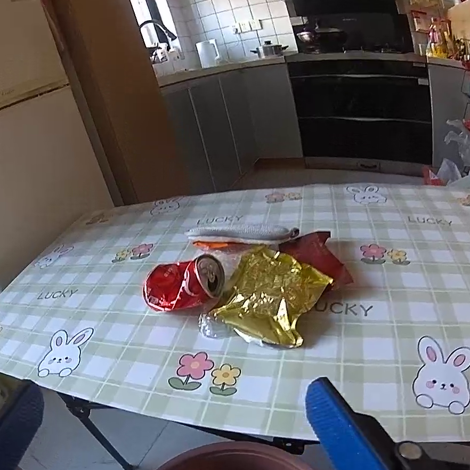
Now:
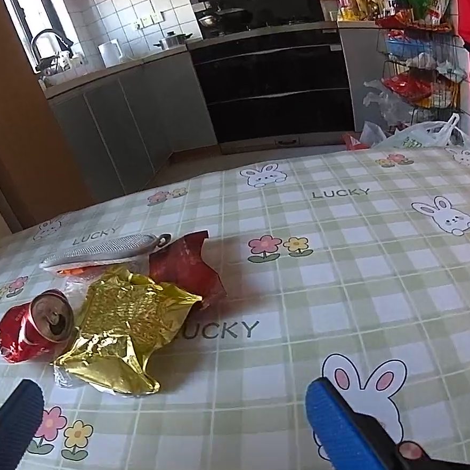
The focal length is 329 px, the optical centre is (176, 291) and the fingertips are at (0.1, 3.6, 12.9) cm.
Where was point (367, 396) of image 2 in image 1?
[447, 368]
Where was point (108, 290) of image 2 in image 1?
[259, 262]
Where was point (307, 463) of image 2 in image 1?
[409, 407]
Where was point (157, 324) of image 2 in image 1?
[302, 294]
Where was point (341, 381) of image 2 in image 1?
[430, 355]
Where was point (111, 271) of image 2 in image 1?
[253, 249]
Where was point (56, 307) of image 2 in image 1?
[213, 268]
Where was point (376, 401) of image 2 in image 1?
[453, 373]
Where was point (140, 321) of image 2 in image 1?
[290, 290]
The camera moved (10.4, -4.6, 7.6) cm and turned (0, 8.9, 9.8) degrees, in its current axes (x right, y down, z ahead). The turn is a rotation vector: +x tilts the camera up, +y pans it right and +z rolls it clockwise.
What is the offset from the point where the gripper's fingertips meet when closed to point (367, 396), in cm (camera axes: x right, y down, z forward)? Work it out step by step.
Same point in image 1: (447, 368)
Lens distortion: too large to triangulate
Depth ~ 21.3 cm
Right of the camera ~ 14.8 cm
Down from the camera ~ 8.1 cm
Offset = (right, down, depth) - fingertips = (14.8, 8.1, 21.3) - (0.1, 3.6, 12.9) = (14.7, 4.5, 8.4) cm
Would closing now pinch that exact spot? no
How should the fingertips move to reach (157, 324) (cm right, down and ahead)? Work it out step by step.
Same point in image 1: (302, 294)
Lens distortion: too large to triangulate
Depth ~ 29.8 cm
Right of the camera = (x - centre x) * depth / focal length = (157 - 176) * 29.8 / 329 = -1.7 cm
Down from the camera = (y - centre y) * depth / focal length = (324 - 291) * 29.8 / 329 = 3.0 cm
Offset = (right, down, depth) - fingertips = (-1.7, 3.0, 29.8) - (0.1, 3.6, 12.9) = (-1.8, -0.6, 16.9) cm
Would closing now pinch that exact spot? no
